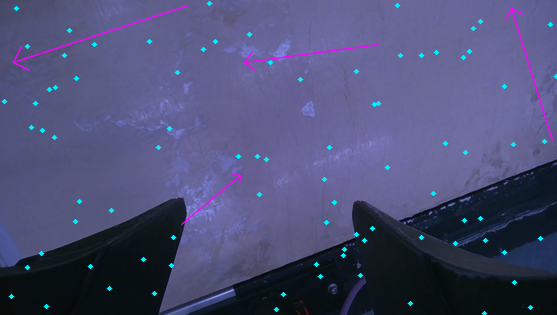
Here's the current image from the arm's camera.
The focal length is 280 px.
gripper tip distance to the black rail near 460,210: 36.1 cm
